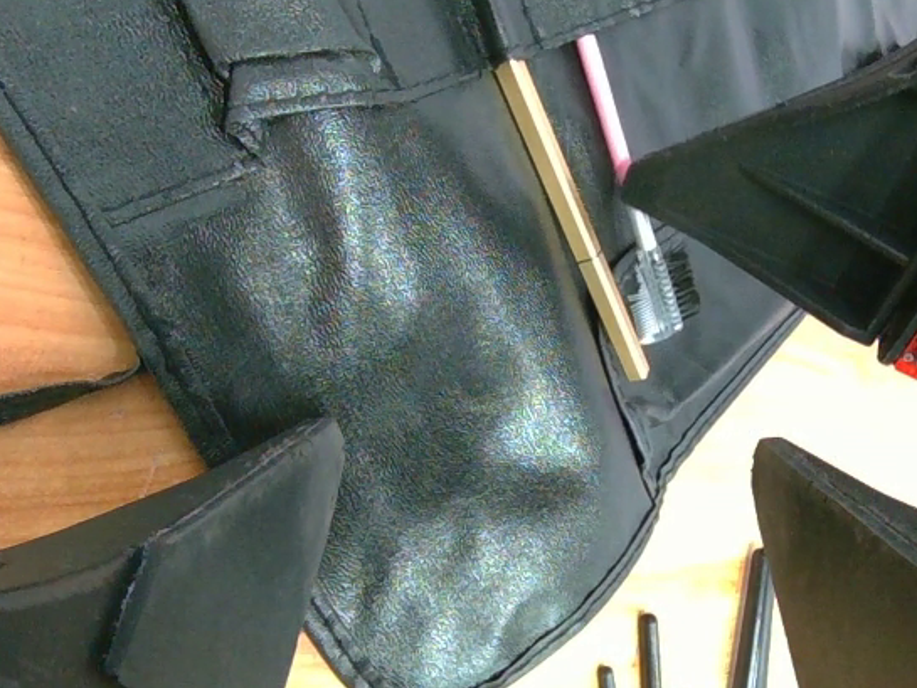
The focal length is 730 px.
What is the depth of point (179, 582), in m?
0.085
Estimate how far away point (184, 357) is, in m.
0.131
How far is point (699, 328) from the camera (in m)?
0.250
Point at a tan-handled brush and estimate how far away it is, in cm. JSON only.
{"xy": [515, 79], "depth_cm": 18.0}
